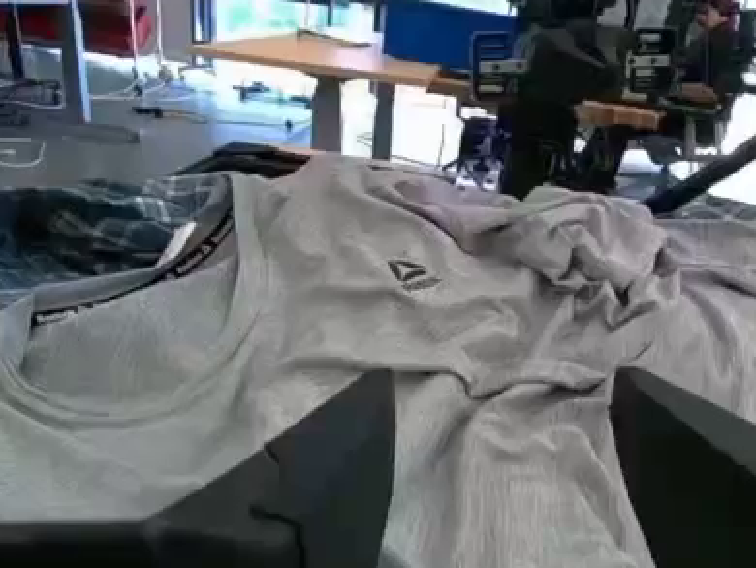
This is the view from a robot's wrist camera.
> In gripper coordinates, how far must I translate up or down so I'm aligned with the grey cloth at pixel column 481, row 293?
Move 89 mm down.
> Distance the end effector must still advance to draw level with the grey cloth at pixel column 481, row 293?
Something like 300 mm.
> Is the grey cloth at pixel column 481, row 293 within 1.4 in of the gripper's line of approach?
No
